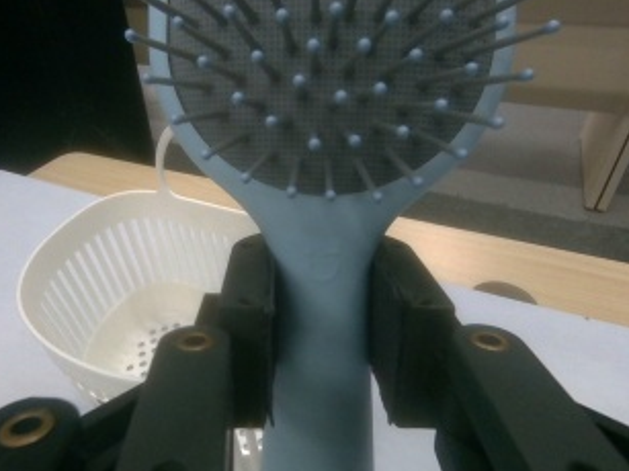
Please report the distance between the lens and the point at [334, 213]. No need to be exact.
Around 0.09 metres.
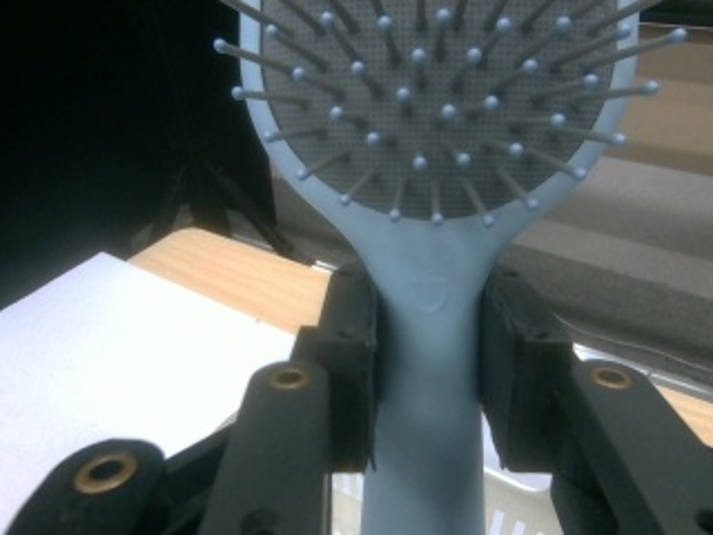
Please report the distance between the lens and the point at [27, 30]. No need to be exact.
Around 0.97 metres.
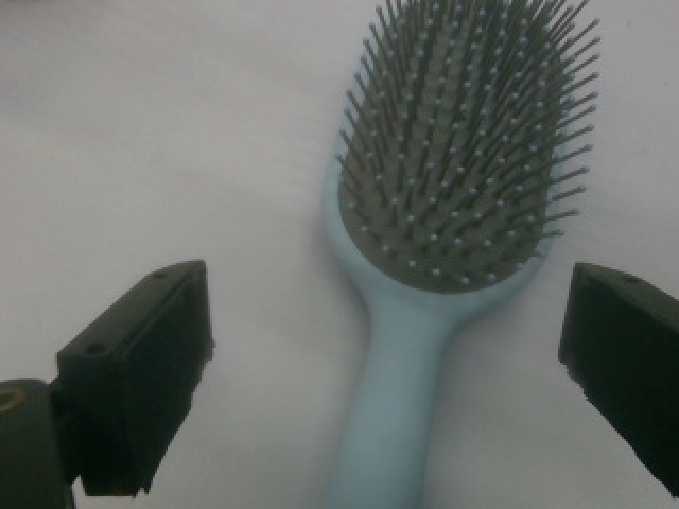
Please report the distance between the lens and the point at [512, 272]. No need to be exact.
Around 0.13 metres.
